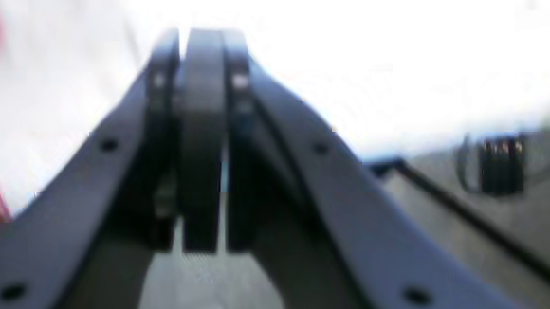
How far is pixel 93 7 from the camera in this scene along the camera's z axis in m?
0.175

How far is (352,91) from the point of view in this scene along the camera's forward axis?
215mm

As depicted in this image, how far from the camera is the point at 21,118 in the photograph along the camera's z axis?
0.180m

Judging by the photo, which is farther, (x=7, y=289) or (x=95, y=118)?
(x=95, y=118)

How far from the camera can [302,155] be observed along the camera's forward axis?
8.3cm

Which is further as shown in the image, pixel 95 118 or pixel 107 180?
pixel 95 118

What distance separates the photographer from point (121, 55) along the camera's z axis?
7.22 inches

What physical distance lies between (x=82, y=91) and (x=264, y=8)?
75mm

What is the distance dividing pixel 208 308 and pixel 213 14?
2.949 feet

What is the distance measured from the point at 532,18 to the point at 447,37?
4.0 cm

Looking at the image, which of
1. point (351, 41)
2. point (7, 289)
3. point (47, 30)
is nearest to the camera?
point (7, 289)

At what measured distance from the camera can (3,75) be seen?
0.173m

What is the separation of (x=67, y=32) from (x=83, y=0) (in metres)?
0.013

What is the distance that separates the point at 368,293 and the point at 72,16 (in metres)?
0.154

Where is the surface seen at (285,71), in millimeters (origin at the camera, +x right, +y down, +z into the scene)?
(4, -33, 204)

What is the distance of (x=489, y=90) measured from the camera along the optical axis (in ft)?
0.772

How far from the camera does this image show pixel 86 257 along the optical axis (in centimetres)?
6.3

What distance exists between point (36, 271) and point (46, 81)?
138mm

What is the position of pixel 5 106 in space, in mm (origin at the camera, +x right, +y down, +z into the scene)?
(-98, -17, 177)

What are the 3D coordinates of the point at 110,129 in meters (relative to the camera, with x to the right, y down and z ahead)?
(-0.028, -0.004, 0.085)

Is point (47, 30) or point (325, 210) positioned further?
point (47, 30)

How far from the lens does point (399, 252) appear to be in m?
0.067

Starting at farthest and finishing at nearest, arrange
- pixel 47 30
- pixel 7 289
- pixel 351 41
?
pixel 351 41
pixel 47 30
pixel 7 289
